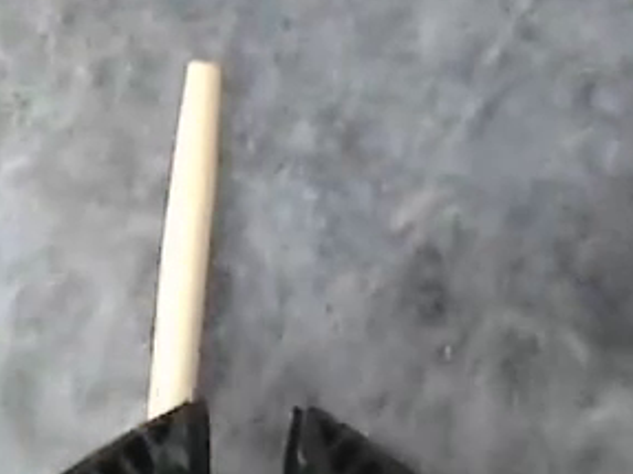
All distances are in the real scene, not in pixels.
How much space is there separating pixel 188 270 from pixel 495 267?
1.52 inches

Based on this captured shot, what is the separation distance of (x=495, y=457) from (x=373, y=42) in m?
0.05

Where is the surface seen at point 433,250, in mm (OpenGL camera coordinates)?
(14, -2, -123)

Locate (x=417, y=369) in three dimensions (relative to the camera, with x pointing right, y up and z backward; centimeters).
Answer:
(1.3, -1.6, -12.3)

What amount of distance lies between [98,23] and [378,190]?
42 millimetres

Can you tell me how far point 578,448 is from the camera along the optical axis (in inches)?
4.75

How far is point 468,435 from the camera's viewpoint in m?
0.12

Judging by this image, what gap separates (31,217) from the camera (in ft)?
0.43

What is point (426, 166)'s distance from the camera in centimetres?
12.3

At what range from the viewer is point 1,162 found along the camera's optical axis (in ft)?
0.43

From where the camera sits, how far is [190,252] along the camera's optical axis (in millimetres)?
127

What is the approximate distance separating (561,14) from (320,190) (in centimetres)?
3.5

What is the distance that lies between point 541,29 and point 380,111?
0.02 metres

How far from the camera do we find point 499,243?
0.398 feet

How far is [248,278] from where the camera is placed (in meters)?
0.13

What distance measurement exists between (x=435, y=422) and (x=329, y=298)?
0.066 feet

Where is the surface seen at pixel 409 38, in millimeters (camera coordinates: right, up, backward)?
(11, 24, -123)

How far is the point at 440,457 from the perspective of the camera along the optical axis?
12.3 cm
